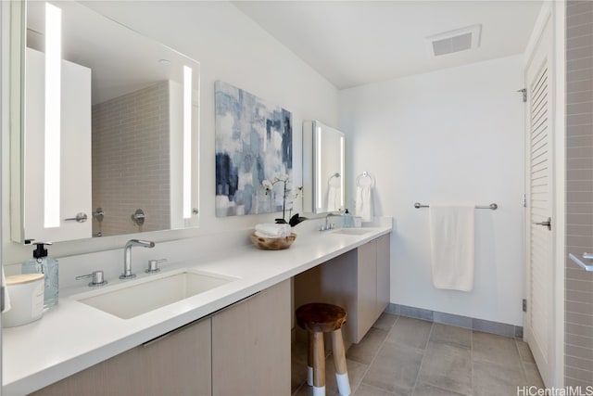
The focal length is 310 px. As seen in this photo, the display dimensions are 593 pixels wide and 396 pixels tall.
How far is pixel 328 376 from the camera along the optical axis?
1943 mm

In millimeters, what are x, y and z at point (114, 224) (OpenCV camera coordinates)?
(-737, 109, 1258)

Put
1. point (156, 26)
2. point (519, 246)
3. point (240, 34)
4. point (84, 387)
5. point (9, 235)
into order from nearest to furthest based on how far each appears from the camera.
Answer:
point (84, 387) < point (9, 235) < point (156, 26) < point (240, 34) < point (519, 246)

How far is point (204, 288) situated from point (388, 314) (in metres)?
2.18

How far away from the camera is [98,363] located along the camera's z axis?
720mm

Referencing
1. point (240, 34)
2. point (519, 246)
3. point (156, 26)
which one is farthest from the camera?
point (519, 246)

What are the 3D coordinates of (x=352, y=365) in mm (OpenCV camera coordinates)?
(375, 1121, 2078)

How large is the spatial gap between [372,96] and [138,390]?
3.00 meters

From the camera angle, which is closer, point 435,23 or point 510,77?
point 435,23

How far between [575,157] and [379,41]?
1477 mm

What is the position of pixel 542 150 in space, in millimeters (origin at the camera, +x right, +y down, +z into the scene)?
(1532, -294, 1936)

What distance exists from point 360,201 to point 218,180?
1695mm

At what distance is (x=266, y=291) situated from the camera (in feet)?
4.12

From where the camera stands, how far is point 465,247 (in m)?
2.62

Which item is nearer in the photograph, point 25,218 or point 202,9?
point 25,218

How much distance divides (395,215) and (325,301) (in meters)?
1.20

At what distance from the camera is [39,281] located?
0.85 m

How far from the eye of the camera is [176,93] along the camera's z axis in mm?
1528

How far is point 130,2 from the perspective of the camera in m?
1.34

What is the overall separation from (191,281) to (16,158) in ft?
2.52

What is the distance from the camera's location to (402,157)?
9.70ft

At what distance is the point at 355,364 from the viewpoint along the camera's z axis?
209cm
